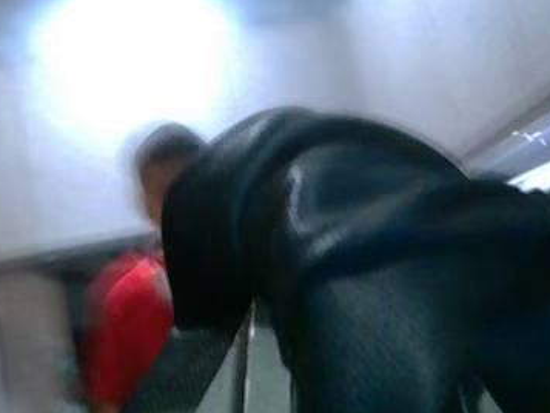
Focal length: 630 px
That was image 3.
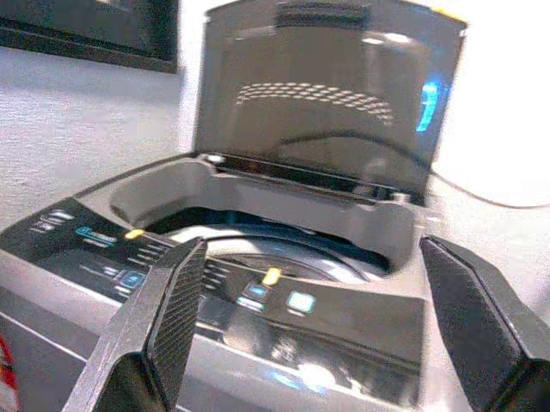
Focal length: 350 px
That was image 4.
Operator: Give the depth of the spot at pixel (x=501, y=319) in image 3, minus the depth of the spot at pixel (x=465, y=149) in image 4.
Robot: -0.559 m
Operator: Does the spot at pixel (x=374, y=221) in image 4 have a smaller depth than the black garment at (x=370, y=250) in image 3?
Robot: no
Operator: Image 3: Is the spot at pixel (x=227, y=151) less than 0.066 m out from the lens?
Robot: no
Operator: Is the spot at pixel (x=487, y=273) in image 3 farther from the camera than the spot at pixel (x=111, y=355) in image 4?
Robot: yes
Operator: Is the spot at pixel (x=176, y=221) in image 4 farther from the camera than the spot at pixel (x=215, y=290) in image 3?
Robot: yes
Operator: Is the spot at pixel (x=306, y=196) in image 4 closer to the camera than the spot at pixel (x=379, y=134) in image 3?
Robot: no
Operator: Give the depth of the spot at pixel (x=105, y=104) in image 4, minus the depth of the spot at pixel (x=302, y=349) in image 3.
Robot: 0.558 m
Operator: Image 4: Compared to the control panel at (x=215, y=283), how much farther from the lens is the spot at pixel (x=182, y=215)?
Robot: 0.335 m
